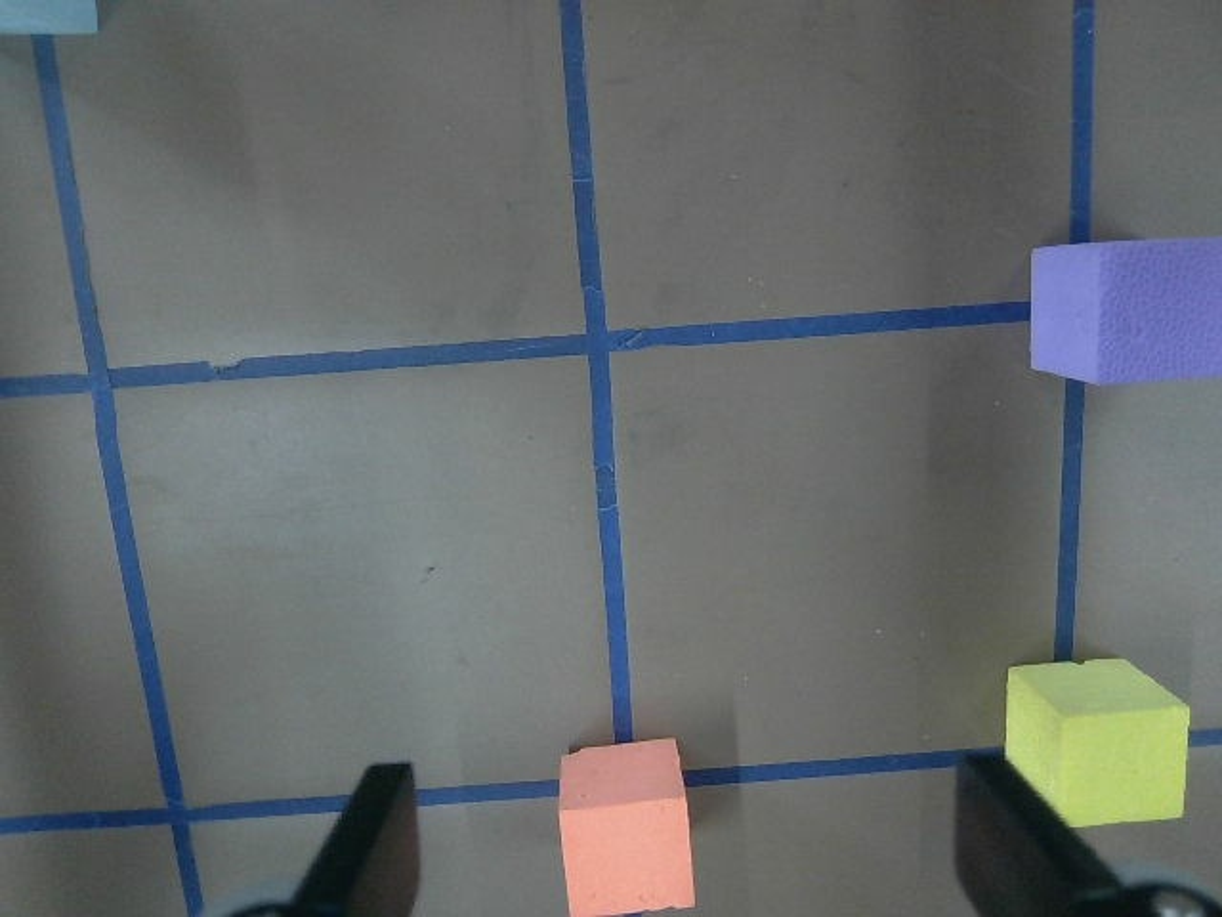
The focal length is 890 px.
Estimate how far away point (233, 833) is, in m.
0.485
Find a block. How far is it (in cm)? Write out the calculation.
Pixel: (625, 835)
Edge pixels: (562, 835), (687, 821)
Size in the image = √((687 - 562)² + (835 - 821)²) = 126 px
Physical size ≈ 6.0 cm
Distance = focal length × physical size / size in the image = 890 × 6.0 / 126 = 42.4 cm
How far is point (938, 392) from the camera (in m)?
0.444
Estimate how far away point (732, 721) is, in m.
0.478
